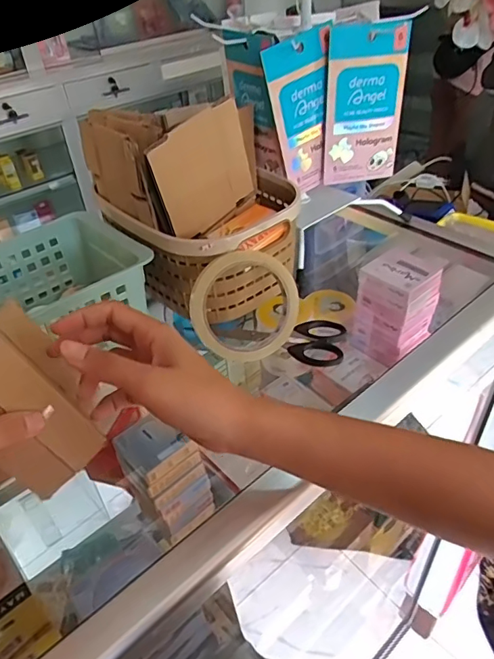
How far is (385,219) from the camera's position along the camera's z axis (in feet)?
2.060

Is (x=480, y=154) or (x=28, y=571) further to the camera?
(x=480, y=154)

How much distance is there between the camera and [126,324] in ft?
1.057

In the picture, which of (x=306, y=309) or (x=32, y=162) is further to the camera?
(x=32, y=162)

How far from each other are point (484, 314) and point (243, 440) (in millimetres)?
411

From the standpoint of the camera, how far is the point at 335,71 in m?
0.462

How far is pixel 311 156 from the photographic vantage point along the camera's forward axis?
0.512 m

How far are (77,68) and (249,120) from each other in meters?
1.517

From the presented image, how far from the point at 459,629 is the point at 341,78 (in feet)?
3.959

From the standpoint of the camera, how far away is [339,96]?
18.69 inches

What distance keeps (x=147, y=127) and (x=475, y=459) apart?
14.56 inches

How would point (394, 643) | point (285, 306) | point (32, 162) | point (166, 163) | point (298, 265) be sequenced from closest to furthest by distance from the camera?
1. point (166, 163)
2. point (285, 306)
3. point (298, 265)
4. point (394, 643)
5. point (32, 162)

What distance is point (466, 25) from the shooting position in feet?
3.536

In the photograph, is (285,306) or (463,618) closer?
(285,306)

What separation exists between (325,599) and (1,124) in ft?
5.382

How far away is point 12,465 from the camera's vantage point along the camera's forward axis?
29.3 centimetres

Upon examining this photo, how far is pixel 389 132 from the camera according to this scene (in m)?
0.506

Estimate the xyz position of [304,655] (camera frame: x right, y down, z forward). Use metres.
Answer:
(0.128, 0.730, 1.120)

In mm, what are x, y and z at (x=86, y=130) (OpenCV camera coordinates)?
(-145, -181, 453)

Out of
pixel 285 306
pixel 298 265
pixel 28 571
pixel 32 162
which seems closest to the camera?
pixel 285 306

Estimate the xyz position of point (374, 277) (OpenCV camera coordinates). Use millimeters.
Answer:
(161, -66, 631)

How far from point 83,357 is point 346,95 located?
0.357 m

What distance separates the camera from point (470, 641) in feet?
3.700
